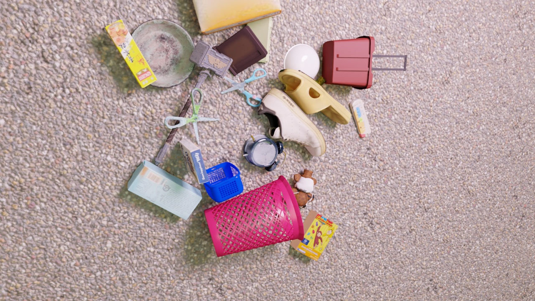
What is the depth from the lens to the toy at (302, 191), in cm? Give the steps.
Edges: (304, 169), (304, 207)
True span across the line of sight ≈ 11.1 cm
Span in pixels = 207 − 169 = 38 px
Focal length ≈ 380 px
Depth = focal length × true span ÷ span in pixels = 380 × 11.1 ÷ 38 = 111.0 cm
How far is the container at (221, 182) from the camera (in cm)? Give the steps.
Edges: (204, 187), (240, 173)
True span across the line of sight ≈ 10.0 cm
Span in pixels = √((240 − 204)² + (187 − 173)²) = 39 px
Depth = focal length × true span ÷ span in pixels = 380 × 10.0 ÷ 39 = 97.4 cm
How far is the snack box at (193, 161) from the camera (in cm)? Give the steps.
Edges: (186, 138), (201, 183)
True span across the line of sight ≈ 11.5 cm
Span in pixels = √((201 − 186)² + (183 − 138)²) = 47 px
Depth = focal length × true span ÷ span in pixels = 380 × 11.5 ÷ 47 = 93.0 cm
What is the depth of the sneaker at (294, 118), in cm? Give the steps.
Edges: (265, 95), (320, 156)
True span across the line of sight ≈ 22.4 cm
Span in pixels = √((320 − 265)² + (156 − 95)²) = 82 px
Depth = focal length × true span ÷ span in pixels = 380 × 22.4 ÷ 82 = 103.8 cm
